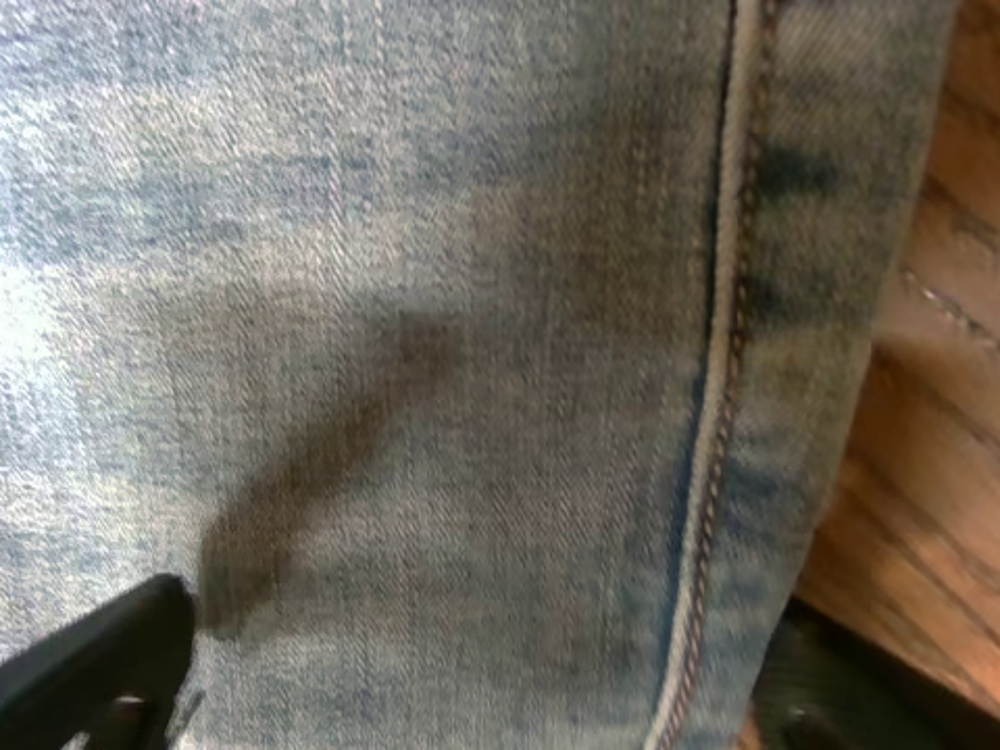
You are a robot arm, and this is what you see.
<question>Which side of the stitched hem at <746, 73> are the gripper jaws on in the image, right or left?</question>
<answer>left</answer>
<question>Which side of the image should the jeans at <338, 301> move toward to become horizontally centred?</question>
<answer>right</answer>
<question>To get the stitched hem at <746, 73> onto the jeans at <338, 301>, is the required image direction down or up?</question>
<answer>down</answer>
